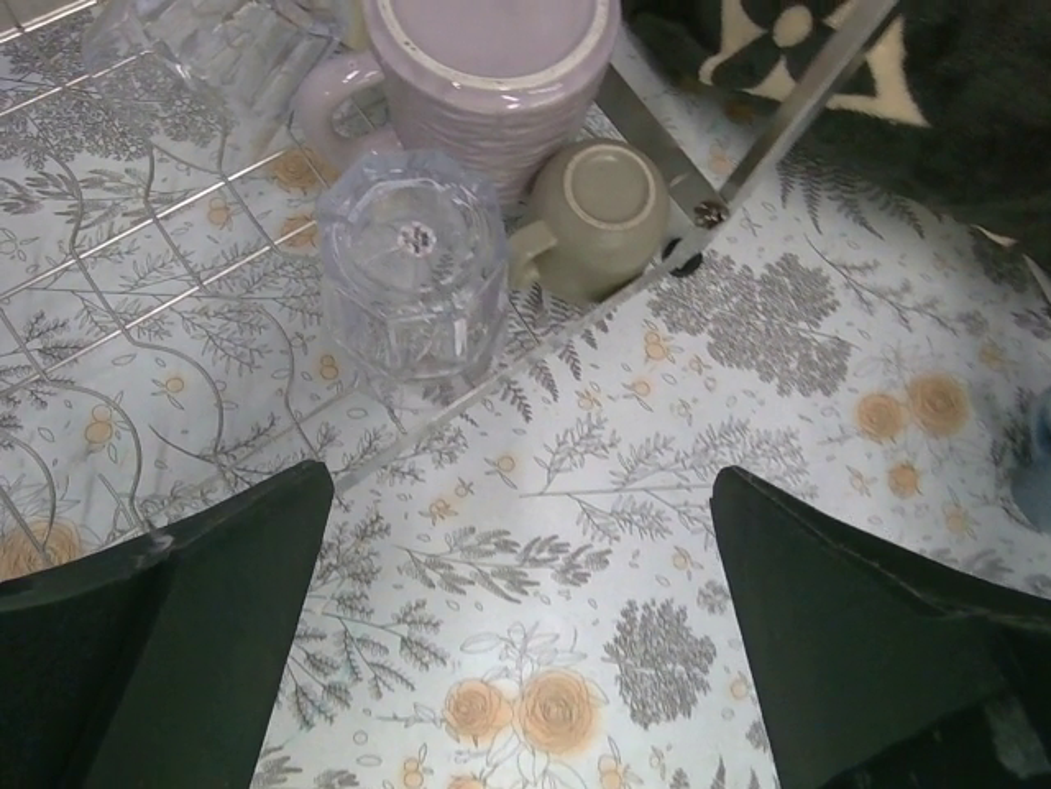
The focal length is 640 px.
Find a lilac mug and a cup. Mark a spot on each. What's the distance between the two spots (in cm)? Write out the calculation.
Lilac mug: pixel (490, 81), depth ≈ 23.6 cm
Cup: pixel (593, 230), depth ≈ 26.7 cm
Offset in the image plane ≈ 6.3 cm
Depth offset = 26.7 − 23.6 = 3.1 cm
Total distance = √(offset in the image plane² + depth offset²) = √(6.3² + 3.1²) = 7.0 cm
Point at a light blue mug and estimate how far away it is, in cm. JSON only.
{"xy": [1027, 492], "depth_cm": 36.8}
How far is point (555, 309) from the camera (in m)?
0.364
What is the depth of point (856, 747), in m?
0.085
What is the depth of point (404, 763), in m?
0.305
